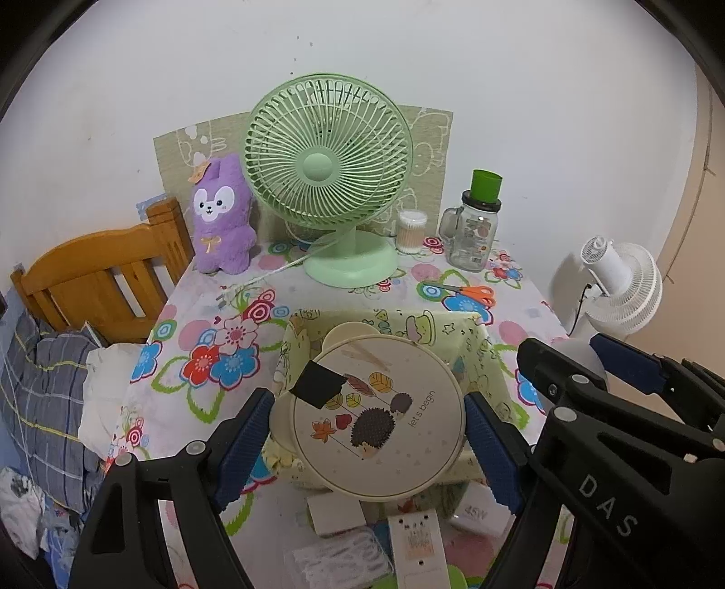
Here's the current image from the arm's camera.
After a horizontal mirror of the image, is the purple plush at (221,217) found to the left or right of the white plug block at (335,517)?
[a] right [b] left
[a] right
Which side of the white plug block at (335,517) is the inner side, facing the purple plush at (221,217), in the image, right or left?
[a] left [b] right
[a] left
Pushing the yellow cartoon fabric box at (473,344) from its left side in the image, would it travel toward the middle or the edge of the photo?
[a] the edge [b] the middle
[a] the edge
